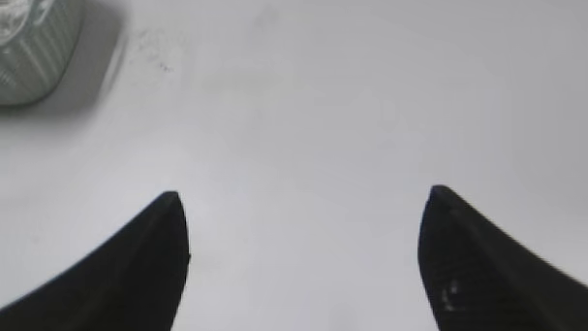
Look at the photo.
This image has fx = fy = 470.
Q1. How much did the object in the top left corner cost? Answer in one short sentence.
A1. The photo can't show what it cost.

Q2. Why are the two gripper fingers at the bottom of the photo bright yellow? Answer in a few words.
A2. They're black, not yellow.

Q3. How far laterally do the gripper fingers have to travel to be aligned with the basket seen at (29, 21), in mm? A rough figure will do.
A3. Left: 180 mm

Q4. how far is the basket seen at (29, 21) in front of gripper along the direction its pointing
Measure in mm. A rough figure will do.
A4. About 223 mm

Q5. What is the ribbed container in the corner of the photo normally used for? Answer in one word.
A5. Storage

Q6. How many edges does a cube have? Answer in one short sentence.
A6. A cube has twelve edges.

